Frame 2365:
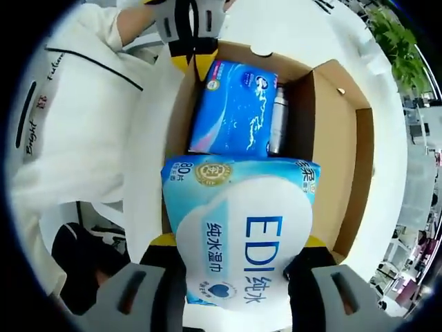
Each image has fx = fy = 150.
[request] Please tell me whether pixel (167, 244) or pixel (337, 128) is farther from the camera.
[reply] Pixel (337, 128).
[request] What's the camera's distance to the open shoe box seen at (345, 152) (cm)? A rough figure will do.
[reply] 18 cm.
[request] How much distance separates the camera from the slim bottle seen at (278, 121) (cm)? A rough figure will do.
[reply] 20 cm.
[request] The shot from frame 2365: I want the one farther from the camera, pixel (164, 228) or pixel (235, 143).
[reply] Pixel (235, 143).
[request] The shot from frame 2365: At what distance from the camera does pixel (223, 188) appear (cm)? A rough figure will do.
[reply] 7 cm.
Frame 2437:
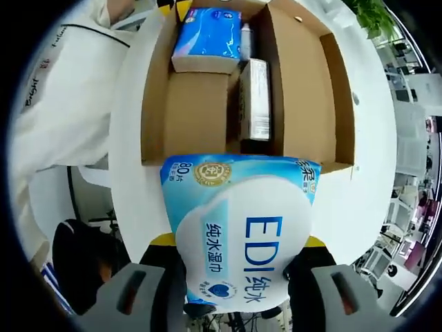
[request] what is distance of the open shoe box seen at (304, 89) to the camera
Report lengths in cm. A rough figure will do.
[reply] 16 cm.
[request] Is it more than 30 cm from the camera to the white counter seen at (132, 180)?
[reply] No.
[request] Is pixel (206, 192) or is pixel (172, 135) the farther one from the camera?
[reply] Pixel (172, 135).
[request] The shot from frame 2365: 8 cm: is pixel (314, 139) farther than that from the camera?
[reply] Yes.
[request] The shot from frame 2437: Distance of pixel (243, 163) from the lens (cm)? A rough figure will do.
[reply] 8 cm.
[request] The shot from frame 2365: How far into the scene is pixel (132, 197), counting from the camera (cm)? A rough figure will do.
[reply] 21 cm.
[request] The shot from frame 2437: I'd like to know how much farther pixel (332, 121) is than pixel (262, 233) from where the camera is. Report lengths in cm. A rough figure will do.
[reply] 14 cm.
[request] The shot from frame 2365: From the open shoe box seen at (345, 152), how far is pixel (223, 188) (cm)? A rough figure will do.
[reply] 22 cm.
